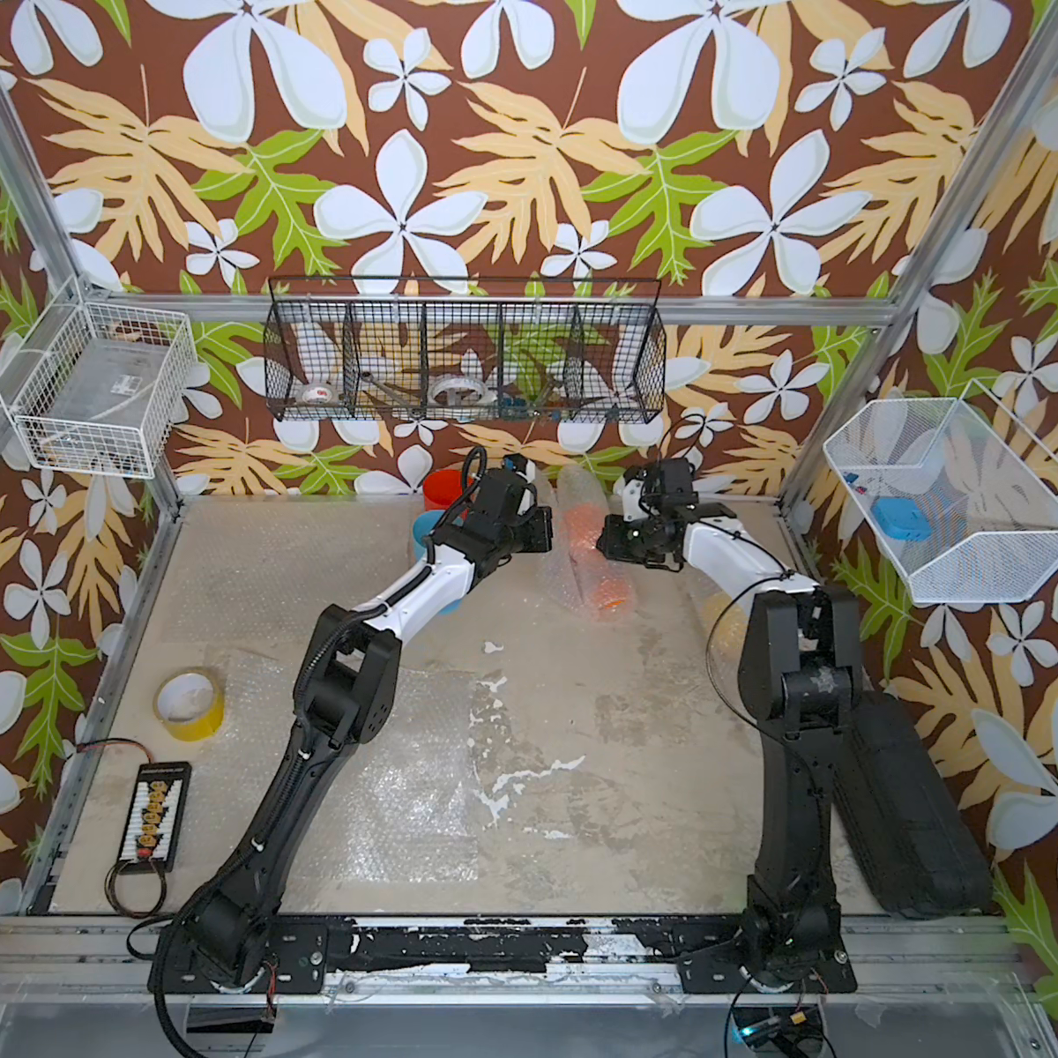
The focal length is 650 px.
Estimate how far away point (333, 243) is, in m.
0.892
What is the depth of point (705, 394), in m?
1.092
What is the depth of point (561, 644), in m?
1.031
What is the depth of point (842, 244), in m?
0.896
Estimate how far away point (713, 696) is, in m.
0.591
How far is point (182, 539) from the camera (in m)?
1.180
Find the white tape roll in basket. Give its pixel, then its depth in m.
(456, 382), 1.000 m
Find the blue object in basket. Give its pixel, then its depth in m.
(903, 518), 0.834 m
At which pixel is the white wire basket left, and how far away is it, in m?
(100, 387), 0.875 m
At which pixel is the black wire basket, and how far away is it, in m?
(379, 348), 1.019 m
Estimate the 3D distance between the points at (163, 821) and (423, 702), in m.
0.378
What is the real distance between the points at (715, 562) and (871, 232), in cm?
55.1
